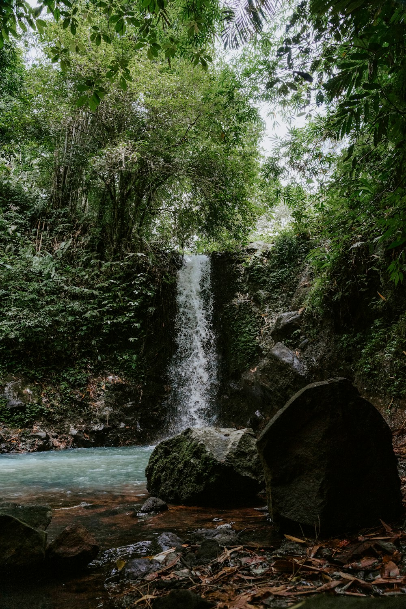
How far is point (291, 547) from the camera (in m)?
2.08
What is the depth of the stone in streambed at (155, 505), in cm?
323.8
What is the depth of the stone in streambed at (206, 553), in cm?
209.6
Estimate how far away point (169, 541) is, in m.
2.38
